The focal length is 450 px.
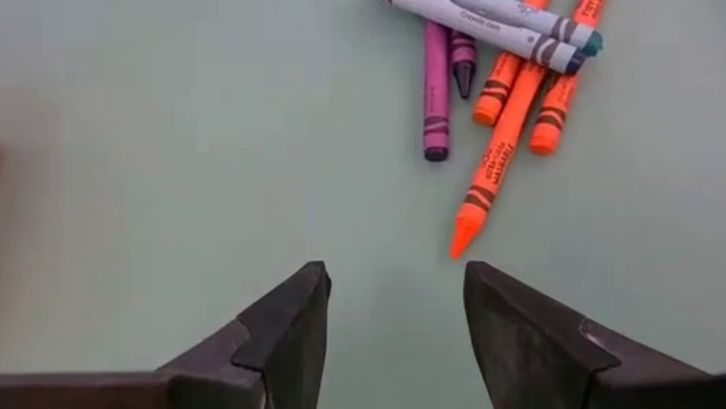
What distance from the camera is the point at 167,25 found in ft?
0.646

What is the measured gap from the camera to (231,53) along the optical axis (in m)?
0.185

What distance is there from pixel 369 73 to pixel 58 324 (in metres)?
0.149

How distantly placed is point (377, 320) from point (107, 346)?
3.82 inches

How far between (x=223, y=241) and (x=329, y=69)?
7.7cm

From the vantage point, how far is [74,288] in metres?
0.164

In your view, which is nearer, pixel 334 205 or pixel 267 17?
pixel 334 205

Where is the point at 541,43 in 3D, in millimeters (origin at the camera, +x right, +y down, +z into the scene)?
(57, -52, 143)

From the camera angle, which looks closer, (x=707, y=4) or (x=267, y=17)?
(x=707, y=4)

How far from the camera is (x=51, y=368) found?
156 mm

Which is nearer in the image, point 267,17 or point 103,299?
point 103,299

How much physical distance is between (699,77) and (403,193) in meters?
0.104

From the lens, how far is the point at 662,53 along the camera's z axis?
0.152 m

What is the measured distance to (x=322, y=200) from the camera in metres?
0.158

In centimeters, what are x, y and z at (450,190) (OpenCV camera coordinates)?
(2.9, -0.5, 15.1)

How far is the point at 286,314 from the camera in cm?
7.6

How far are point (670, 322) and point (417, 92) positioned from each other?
0.353 ft

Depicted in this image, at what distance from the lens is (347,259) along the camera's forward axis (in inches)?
5.90

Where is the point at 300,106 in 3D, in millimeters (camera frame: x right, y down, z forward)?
(-24, -37, 171)

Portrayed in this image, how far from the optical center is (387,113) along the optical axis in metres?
0.164

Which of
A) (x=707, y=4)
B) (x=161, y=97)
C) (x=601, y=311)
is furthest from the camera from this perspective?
(x=161, y=97)

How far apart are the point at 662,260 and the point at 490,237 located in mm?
50

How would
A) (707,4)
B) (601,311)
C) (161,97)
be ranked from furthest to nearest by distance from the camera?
(161,97) → (707,4) → (601,311)
